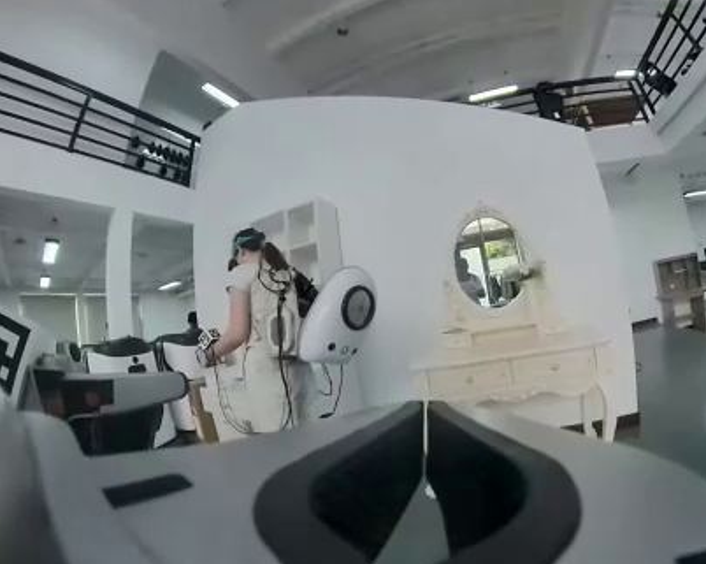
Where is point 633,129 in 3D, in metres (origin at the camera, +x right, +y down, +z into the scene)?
(3.308, -1.938, 1.782)

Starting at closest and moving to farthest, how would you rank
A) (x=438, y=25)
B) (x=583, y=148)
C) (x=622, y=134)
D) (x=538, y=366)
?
(x=538, y=366)
(x=583, y=148)
(x=622, y=134)
(x=438, y=25)

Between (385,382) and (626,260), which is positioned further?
(626,260)

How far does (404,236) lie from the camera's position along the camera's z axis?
173.9 cm

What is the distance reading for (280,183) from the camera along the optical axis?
2398 millimetres

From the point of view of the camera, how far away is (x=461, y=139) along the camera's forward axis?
156.6cm

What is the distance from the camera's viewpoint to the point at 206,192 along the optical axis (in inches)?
119.47

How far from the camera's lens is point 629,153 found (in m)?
1.85

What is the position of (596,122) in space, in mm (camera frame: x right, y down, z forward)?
(3029, -2138, 2151)

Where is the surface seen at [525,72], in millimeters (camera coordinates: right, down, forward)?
(3373, -4494, 3837)

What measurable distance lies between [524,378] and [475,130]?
5.248ft

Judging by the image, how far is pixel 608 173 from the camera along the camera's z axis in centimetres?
237.8

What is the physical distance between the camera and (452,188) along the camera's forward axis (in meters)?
1.58

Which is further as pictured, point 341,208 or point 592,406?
point 341,208

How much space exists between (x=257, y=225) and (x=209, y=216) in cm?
115.3

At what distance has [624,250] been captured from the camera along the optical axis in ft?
8.33

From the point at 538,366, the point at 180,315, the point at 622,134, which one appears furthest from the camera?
the point at 180,315

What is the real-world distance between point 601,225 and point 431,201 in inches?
43.97

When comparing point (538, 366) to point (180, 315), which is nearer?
point (538, 366)

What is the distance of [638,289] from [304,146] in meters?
4.71

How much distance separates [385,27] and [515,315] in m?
5.03

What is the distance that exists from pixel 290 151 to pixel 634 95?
435.7 centimetres

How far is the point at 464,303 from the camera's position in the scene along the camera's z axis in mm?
1503
